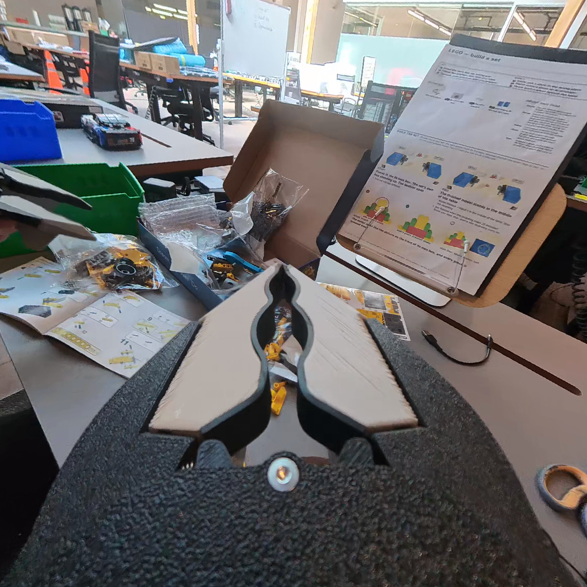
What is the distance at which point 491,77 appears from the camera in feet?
1.756

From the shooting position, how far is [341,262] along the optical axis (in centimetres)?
67.6

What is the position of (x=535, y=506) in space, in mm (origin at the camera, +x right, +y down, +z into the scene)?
(272, 240, 321)

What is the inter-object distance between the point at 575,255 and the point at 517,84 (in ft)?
4.381

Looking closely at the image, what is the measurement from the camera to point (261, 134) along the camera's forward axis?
2.212ft

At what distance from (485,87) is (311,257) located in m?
0.446

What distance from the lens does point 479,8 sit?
5.060 metres

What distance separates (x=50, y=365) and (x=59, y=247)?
21.3 cm

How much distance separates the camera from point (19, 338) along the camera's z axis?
384 mm

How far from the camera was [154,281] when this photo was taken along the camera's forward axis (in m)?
0.490

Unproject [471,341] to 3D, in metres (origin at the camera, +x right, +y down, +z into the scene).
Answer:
(0.327, 0.088, 0.525)

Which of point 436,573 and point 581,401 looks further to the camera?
point 581,401

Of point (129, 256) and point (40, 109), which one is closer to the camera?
point (129, 256)

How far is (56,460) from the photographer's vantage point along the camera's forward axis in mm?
281

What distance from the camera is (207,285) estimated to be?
48.4 centimetres

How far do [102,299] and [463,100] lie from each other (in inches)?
29.29

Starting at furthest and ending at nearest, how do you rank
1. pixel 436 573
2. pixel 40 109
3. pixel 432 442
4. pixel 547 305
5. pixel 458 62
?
pixel 547 305
pixel 40 109
pixel 458 62
pixel 432 442
pixel 436 573

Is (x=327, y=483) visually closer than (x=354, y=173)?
Yes

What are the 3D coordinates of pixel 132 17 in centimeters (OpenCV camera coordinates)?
(-283.3, -482.7, 485.1)

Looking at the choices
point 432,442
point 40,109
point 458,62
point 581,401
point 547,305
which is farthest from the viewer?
point 547,305

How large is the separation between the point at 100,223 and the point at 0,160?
37.0 cm

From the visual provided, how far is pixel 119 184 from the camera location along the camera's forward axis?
2.327 feet

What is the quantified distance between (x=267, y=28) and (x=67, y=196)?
3.624 m
